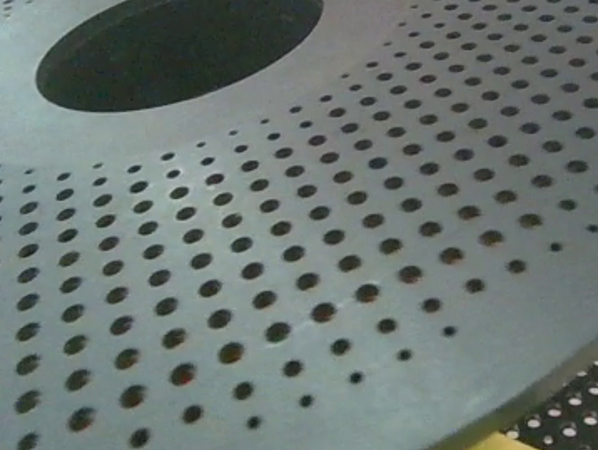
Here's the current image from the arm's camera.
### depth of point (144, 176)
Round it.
8 cm

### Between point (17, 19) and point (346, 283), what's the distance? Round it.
11 cm

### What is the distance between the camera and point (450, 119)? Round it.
8 cm

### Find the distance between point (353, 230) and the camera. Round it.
7 cm

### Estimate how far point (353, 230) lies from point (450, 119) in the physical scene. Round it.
2 cm

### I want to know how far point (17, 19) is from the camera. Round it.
14 cm

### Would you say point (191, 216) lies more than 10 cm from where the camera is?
nope

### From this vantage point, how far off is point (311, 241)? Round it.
7 cm

